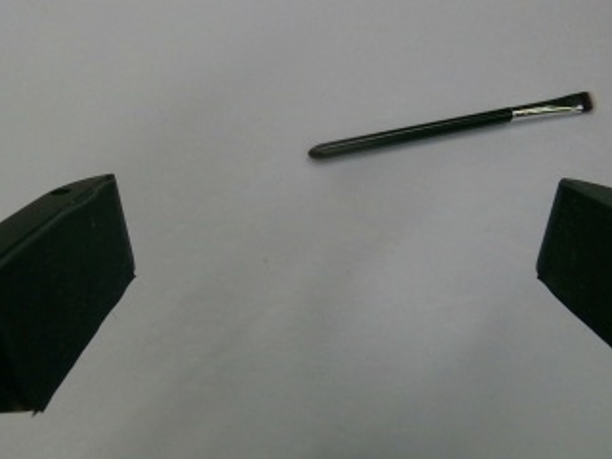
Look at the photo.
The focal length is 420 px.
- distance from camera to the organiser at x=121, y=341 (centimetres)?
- not in this picture
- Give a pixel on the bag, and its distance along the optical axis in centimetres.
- bag not visible
